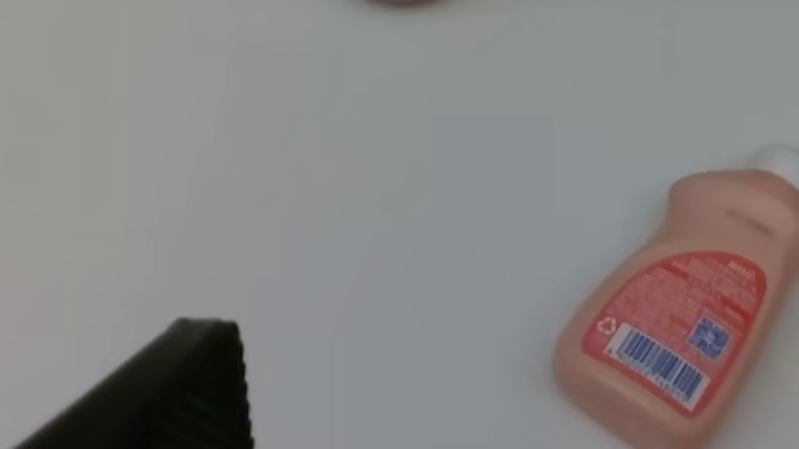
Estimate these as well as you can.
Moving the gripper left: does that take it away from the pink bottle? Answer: Yes.
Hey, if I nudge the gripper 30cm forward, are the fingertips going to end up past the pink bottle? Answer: Yes.
